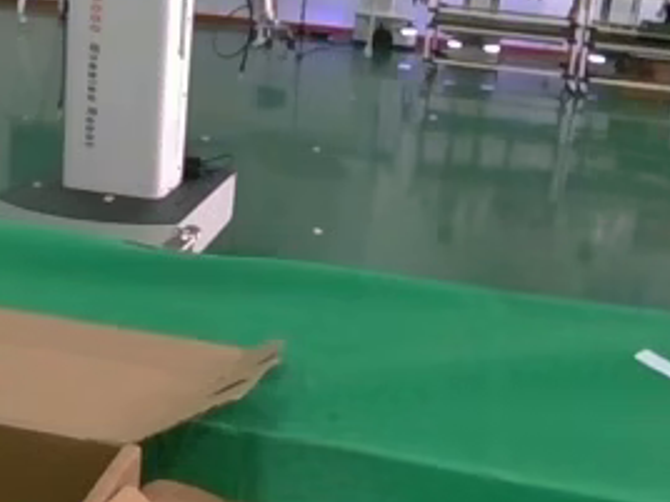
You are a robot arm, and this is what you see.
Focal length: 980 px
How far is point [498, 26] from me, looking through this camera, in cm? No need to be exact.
593 cm
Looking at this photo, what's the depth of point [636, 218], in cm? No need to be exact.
377 cm
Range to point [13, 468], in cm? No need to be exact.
45 cm
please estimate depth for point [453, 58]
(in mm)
6125 mm
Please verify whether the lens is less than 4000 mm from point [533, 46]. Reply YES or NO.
NO
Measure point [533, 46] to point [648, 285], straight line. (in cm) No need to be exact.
319 cm
